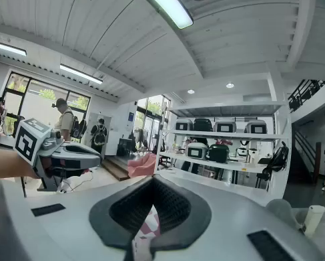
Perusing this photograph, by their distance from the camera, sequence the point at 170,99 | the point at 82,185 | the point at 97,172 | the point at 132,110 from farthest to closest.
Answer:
the point at 170,99 > the point at 132,110 > the point at 97,172 > the point at 82,185

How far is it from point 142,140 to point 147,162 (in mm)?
3084

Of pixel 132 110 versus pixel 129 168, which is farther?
pixel 132 110

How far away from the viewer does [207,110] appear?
67.14 inches

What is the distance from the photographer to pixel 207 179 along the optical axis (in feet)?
5.587

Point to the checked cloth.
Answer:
(150, 223)

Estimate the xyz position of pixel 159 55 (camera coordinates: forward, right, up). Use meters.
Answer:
(1.742, -0.046, 1.502)

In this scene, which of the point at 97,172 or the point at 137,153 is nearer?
the point at 97,172

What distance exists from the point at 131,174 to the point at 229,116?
244.3 centimetres

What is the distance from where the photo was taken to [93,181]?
2.021 m

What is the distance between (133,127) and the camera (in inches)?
204.40

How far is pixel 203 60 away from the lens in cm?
172.5

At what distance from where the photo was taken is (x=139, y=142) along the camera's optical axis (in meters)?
5.493

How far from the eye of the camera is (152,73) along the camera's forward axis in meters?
2.350

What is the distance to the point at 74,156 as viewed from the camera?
16.1cm

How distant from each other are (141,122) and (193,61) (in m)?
4.464

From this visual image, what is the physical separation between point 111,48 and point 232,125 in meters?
2.606

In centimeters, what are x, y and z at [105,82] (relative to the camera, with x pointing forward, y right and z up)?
(295.7, -197.9, 165.2)
